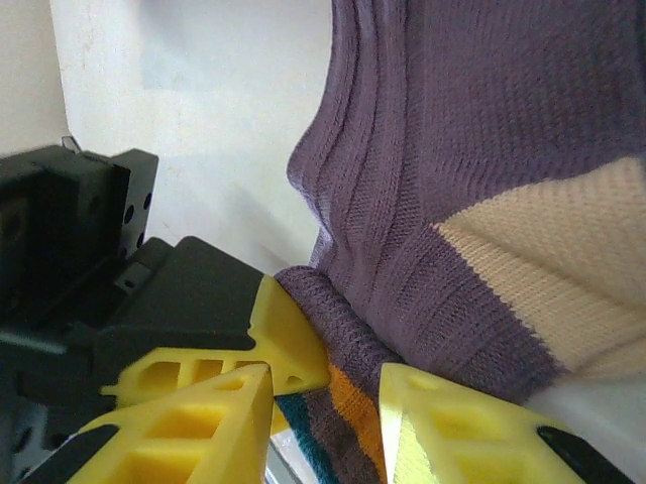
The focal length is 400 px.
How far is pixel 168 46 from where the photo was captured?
23.3 centimetres

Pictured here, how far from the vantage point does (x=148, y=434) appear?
63 millimetres

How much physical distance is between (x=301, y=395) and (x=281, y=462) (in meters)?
0.127

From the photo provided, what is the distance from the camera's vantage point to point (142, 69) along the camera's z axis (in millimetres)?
276

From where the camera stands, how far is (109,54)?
336 millimetres

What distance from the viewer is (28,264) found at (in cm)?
10.1

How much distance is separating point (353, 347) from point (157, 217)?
24.9 cm

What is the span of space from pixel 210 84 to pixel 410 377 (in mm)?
177

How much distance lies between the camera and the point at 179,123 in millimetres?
243

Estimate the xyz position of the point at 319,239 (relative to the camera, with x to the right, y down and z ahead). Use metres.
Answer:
(-0.001, -0.001, 0.145)

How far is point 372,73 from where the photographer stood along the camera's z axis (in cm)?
10.7

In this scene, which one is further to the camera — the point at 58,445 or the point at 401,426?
the point at 58,445

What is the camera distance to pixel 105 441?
6.0cm

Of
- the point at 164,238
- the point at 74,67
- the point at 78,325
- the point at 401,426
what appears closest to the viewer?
the point at 401,426

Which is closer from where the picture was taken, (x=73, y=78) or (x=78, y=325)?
(x=78, y=325)

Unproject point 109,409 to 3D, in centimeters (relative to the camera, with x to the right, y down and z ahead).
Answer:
(-5.7, 4.5, 10.5)

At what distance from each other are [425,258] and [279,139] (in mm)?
93
